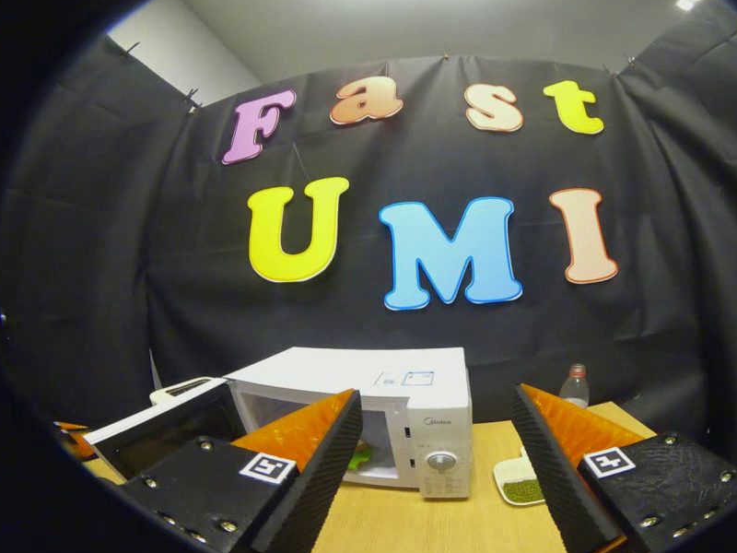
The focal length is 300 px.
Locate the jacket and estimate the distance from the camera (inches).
can't see any jacket

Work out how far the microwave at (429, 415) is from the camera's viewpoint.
13.0 in

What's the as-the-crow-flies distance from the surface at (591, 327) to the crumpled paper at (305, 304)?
not visible

